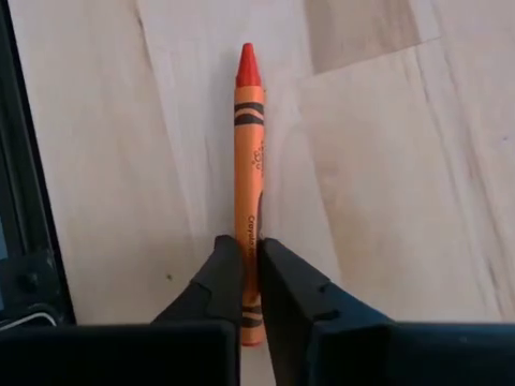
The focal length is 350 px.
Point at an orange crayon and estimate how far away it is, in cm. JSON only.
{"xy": [249, 161], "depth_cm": 8.6}
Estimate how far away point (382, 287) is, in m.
0.084
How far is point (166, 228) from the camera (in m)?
0.095
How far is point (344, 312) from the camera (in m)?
0.062
